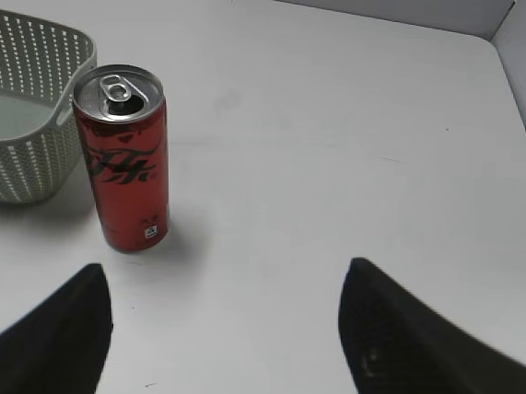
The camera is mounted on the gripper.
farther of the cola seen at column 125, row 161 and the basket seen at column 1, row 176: basket
